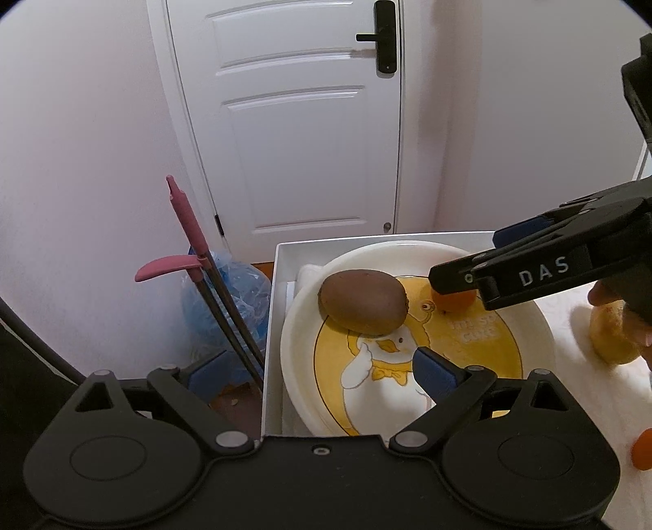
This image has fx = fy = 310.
- width of the brown kiwi in scene: 6.7 cm
- estimated depth of the white plate: 19.2 cm
- the white tray observed depth: 20.9 cm
